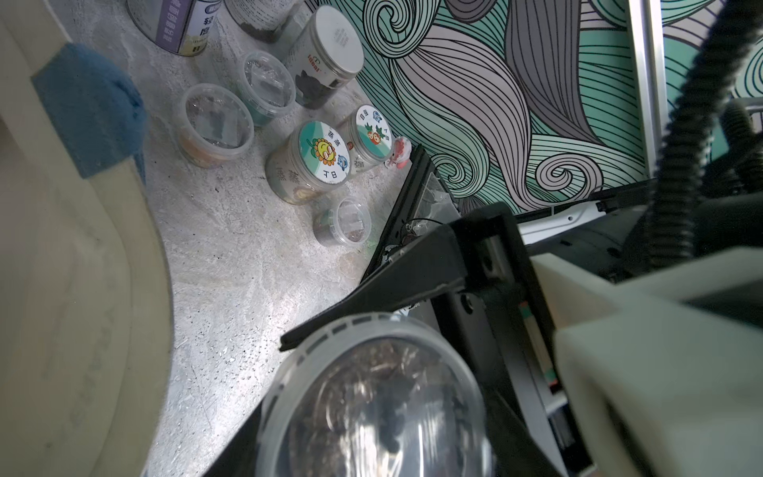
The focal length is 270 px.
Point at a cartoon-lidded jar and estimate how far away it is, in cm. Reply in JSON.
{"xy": [308, 166], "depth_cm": 31.2}
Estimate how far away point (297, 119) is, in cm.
41.0
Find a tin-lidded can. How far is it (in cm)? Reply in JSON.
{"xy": [324, 58], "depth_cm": 34.8}
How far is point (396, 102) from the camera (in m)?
0.60
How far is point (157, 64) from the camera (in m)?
0.29
